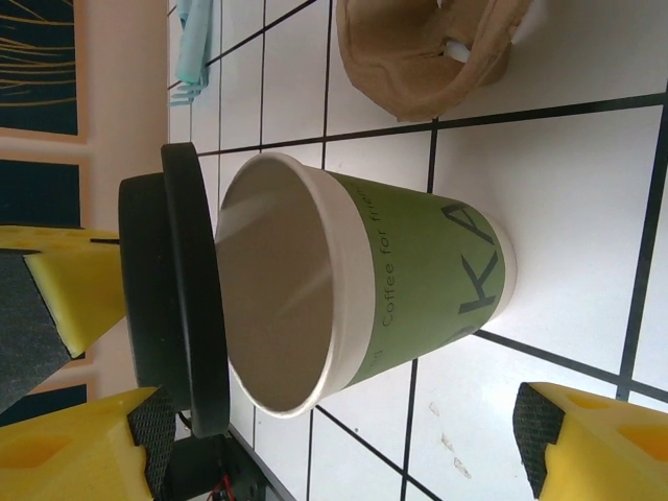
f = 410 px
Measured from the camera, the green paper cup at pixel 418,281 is 13.2 centimetres away.
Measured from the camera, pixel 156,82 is 64.7 centimetres away.
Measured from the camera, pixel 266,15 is 35.3 centimetres away.
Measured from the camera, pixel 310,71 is 30.3 centimetres away.
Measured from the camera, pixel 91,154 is 62.0 centimetres away.
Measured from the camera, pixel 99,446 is 6.7 centimetres away.
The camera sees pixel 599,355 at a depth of 15.6 centimetres.
